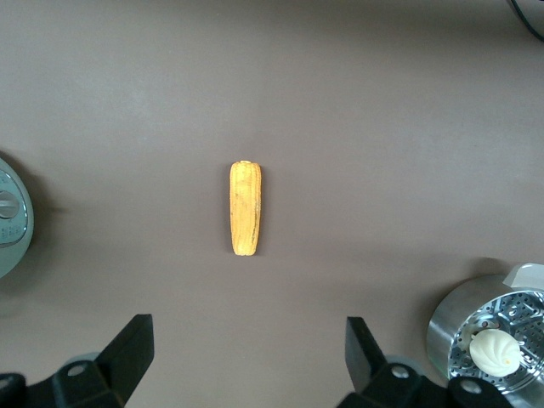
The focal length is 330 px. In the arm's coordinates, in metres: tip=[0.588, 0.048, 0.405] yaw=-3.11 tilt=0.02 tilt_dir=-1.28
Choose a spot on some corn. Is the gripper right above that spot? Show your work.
Corn: pixel (244, 172)
Going straight down, the gripper lands at: (267, 217)
Gap right in the picture ~ -0.034 m
Gap up in the picture ~ 0.079 m
Picture right, in the arm's axes = (cos(yaw), sin(yaw)) = (cos(-3.11), sin(-3.11)) = (-1.000, -0.032)
Picture up, in the arm's axes = (-sin(yaw), cos(yaw)) = (0.032, -1.000)
Move = gap right * picture right + gap up * picture up = -0.034 * (-1.000, -0.032) + 0.079 * (0.032, -1.000) = (0.037, -0.078) m
New position = tip + move = (0.588, 0.048) + (0.037, -0.078) = (0.625, -0.030) m
Distance to move = sqrt(0.037**2 + (-0.078)**2) = 0.086 m
Lined up (within 0.02 m)? 0.086 >= 0.02, so no
